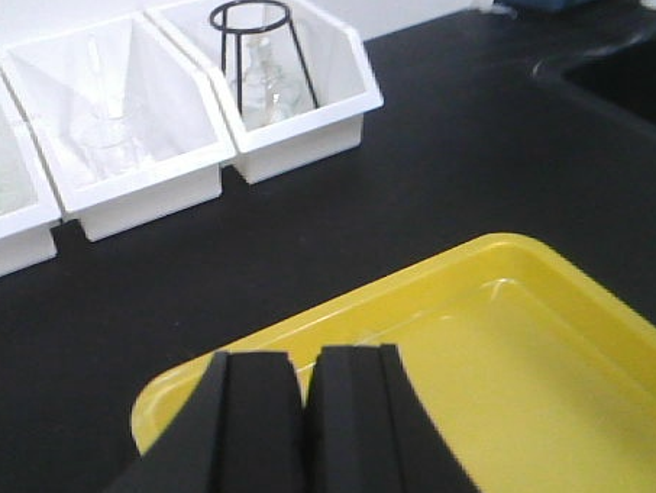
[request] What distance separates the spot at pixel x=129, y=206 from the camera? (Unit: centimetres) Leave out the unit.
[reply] 62.9
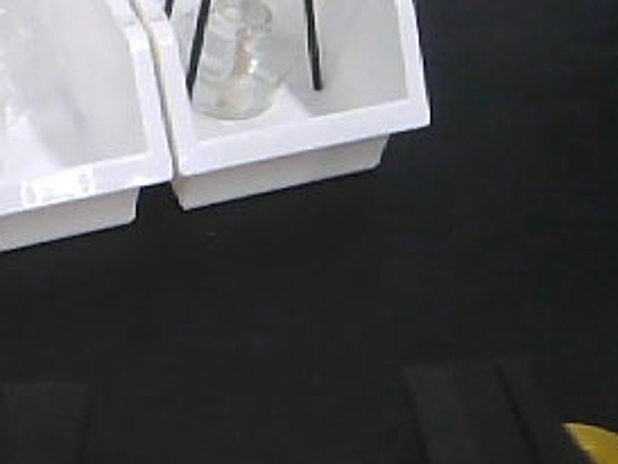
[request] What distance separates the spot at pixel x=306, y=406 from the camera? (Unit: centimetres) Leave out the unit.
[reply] 56.7
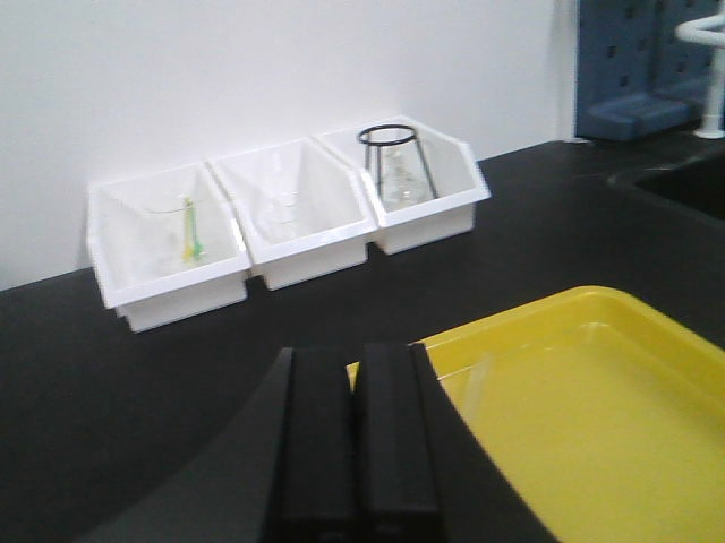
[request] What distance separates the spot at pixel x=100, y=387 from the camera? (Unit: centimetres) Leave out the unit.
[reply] 56.0
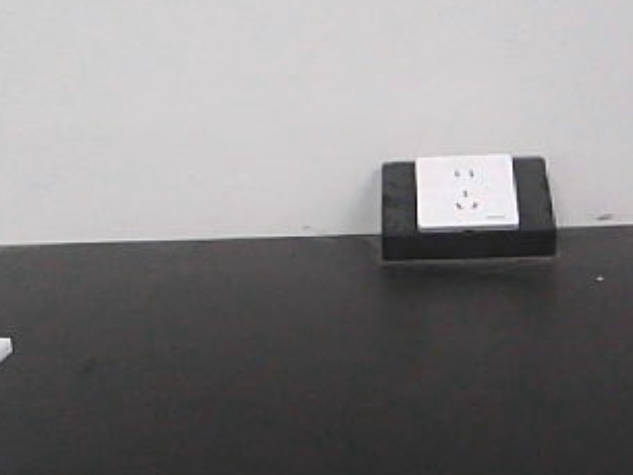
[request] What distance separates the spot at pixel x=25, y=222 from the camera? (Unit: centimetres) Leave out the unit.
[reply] 97.1
